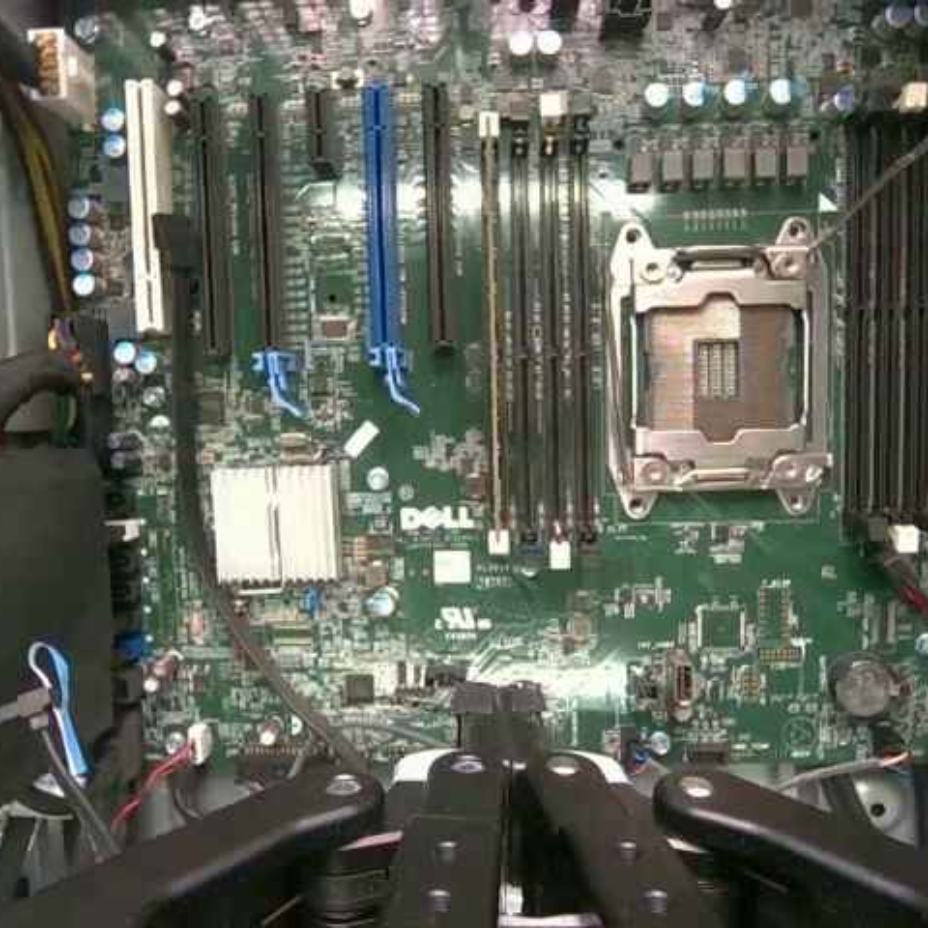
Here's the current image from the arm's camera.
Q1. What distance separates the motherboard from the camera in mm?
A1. 272mm

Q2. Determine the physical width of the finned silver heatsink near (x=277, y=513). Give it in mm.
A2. 45mm

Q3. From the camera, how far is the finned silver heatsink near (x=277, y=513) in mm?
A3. 275mm

